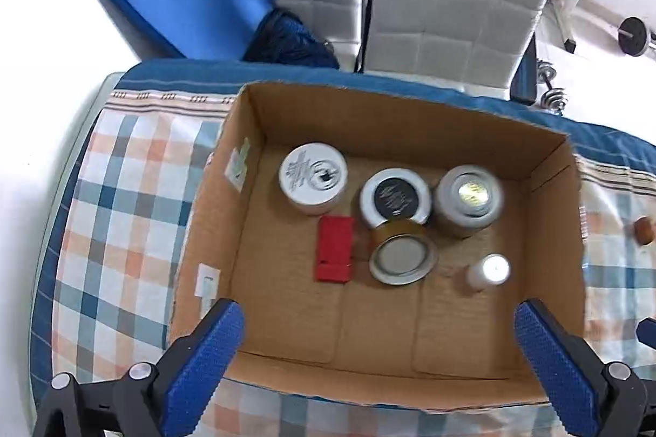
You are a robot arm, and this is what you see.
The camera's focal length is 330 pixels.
Prompt: Is the flat red box at x=334, y=248 narrow enough for fingers limited to a 7.7 centimetres opening?
Response: Yep.

Prompt: Determine if the small white bottle sits right or left of the white jar at x=313, y=178 in the picture.
Response: Right.

Prompt: Which way, up or down in the image, would the open cardboard box at x=403, y=118 have to slide to end up at the flat red box at x=334, y=248?
Response: Down.

Prompt: Is the width of the white jar at x=313, y=178 too great for fingers that open to 4.5 centimetres?
Response: Yep.

Prompt: Compared to the black-lidded jar at x=395, y=197, is the open cardboard box at x=403, y=118 down or up on screen?
Response: Up.

